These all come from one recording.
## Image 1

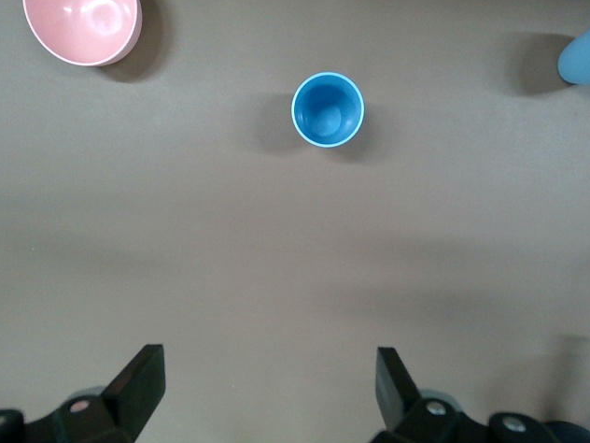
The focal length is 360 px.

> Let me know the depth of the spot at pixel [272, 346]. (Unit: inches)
22.1 inches
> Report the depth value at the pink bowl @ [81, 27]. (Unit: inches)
18.5 inches
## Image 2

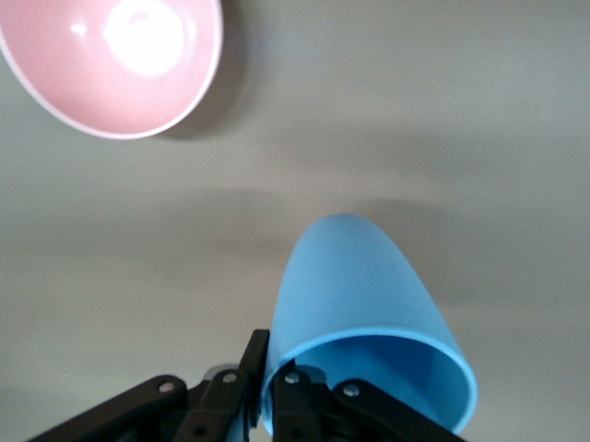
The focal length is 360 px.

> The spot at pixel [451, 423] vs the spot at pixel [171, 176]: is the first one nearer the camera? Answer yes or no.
Yes
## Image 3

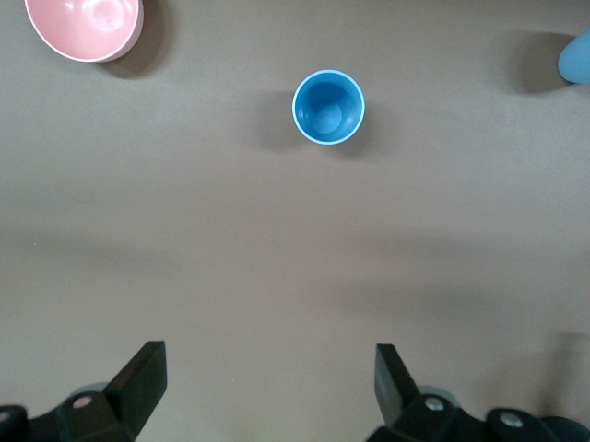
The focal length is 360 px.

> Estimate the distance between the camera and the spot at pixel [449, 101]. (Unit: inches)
18.9 inches
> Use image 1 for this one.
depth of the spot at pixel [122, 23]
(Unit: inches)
18.5 inches
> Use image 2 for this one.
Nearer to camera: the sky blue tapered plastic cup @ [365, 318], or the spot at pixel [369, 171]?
The sky blue tapered plastic cup @ [365, 318]
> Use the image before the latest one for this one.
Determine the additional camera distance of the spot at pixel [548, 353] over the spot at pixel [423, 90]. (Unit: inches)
3.2 inches
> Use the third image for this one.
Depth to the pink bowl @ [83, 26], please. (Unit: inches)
18.2 inches
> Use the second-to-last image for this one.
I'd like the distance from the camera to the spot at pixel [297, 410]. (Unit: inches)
3.8 inches
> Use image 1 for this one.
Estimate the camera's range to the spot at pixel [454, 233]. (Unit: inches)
20.4 inches
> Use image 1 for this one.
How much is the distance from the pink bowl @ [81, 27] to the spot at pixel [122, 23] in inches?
2.1 inches
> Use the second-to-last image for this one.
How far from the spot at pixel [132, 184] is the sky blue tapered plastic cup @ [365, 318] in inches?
9.8 inches
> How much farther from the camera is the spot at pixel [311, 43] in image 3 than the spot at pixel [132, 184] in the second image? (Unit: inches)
6.8 inches
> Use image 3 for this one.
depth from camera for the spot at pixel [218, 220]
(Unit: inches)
20.6 inches
